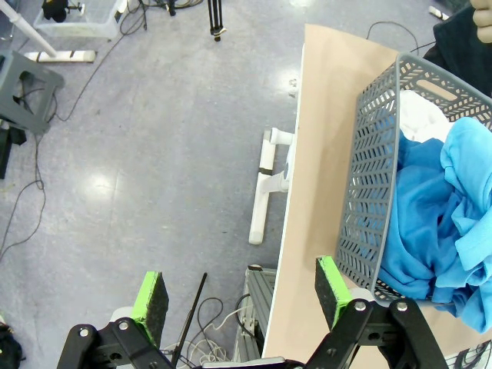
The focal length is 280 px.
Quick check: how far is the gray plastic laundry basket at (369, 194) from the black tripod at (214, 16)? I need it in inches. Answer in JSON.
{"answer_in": 43.8}
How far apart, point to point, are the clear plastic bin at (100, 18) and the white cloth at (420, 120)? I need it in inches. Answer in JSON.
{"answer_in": 63.2}
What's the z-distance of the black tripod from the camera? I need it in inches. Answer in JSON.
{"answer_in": 42.1}
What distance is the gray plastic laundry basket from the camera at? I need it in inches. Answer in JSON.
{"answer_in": 12.5}
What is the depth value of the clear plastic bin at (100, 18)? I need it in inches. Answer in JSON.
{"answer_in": 47.0}
